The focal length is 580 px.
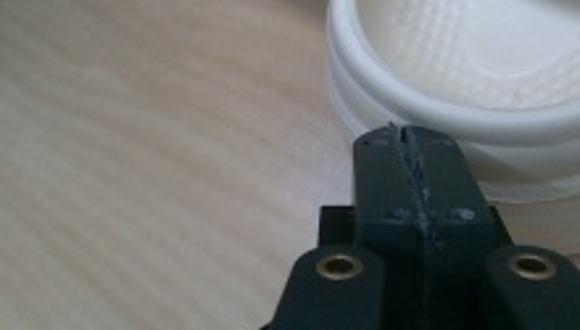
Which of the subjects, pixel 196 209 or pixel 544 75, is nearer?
pixel 544 75

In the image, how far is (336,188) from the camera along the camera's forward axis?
0.17 m

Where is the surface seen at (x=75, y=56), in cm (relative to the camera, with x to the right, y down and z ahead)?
(-8.0, -4.1, 22.5)

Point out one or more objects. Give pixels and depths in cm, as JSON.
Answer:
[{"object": "smooth cream foam clog", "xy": [576, 27], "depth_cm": 13.0}]

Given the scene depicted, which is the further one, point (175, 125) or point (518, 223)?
point (175, 125)

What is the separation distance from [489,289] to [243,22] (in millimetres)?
160

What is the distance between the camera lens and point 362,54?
114 mm

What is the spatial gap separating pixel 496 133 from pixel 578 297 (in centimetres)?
3.5

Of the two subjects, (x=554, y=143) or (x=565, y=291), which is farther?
(x=554, y=143)

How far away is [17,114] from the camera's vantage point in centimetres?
21.9

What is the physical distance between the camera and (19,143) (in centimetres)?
21.2

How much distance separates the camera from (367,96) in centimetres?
11.7

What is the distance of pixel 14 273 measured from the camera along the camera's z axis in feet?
0.61

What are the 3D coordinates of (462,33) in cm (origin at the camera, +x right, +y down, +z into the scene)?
(4.3, -3.3, 13.7)

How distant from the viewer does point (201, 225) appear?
176 millimetres

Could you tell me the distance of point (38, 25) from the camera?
9.42 inches

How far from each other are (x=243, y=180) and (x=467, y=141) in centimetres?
9.3

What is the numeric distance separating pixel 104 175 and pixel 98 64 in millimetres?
48
